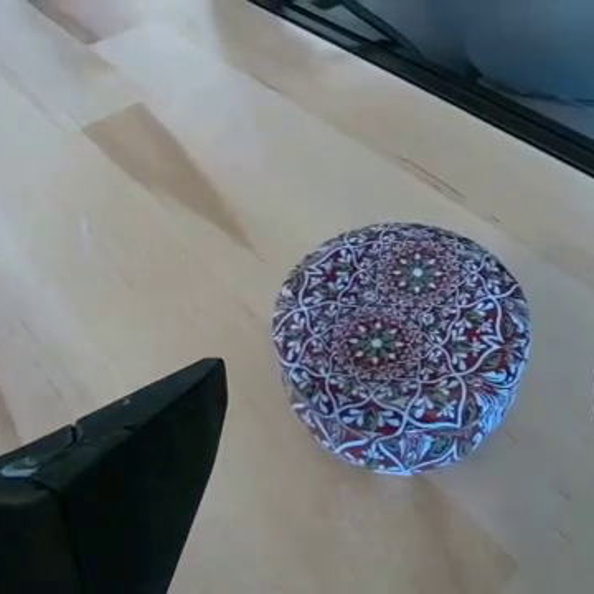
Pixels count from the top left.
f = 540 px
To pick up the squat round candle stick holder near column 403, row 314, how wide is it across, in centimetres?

7.0 cm.

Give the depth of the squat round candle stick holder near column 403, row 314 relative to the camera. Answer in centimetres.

15.2 cm.

